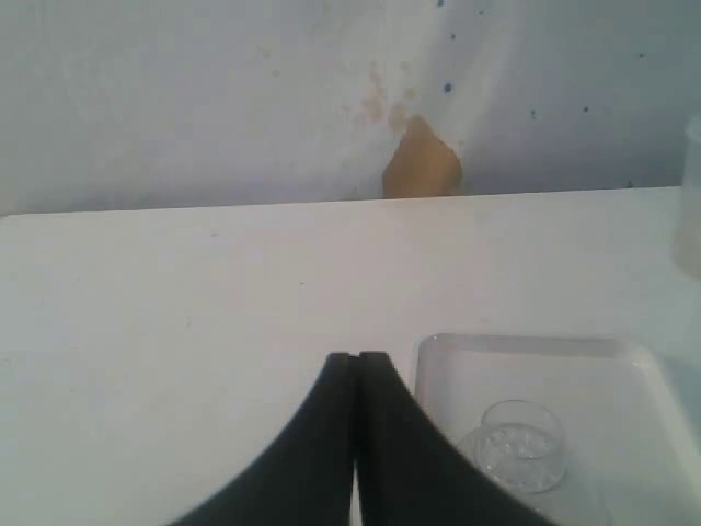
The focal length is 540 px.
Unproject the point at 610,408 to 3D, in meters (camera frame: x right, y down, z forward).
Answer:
(0.174, 0.113, 0.362)

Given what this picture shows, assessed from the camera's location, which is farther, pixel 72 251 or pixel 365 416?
pixel 72 251

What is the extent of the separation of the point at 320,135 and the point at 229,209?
0.148 meters

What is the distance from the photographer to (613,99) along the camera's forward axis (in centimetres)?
62.9

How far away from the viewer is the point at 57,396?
1.379 feet

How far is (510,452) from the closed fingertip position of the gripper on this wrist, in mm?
240

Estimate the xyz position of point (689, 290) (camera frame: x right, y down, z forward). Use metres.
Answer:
(0.293, 0.045, 0.469)

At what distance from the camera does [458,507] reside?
6.3cm

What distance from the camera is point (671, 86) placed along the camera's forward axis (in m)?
0.619

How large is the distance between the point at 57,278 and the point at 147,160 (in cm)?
20.1

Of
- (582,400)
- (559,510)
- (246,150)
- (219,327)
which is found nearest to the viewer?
(559,510)

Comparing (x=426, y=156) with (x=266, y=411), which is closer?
(x=266, y=411)

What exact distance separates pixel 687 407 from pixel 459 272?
211 mm

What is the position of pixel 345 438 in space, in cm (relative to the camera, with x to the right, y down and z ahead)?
(0.0, 3.1, 8.3)

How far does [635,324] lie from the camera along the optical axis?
436mm

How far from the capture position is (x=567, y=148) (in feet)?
2.176

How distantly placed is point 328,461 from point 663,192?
0.654 metres

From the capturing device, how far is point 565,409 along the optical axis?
364mm

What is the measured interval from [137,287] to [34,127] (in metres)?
0.300

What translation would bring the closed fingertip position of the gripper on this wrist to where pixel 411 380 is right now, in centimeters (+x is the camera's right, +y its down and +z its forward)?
(4.1, 6.5, 24.8)

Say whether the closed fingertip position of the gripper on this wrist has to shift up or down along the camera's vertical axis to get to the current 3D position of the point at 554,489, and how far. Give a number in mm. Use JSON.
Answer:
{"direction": "down", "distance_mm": 110}

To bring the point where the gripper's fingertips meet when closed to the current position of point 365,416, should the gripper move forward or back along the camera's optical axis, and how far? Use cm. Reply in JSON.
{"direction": "back", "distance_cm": 2.6}

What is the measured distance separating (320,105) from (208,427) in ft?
1.332

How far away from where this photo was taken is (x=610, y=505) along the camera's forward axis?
30.2 centimetres

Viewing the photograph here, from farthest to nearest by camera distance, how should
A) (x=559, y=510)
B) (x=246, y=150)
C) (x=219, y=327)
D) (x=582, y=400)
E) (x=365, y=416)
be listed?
(x=246, y=150) > (x=219, y=327) > (x=582, y=400) > (x=559, y=510) > (x=365, y=416)

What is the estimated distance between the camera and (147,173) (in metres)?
0.714
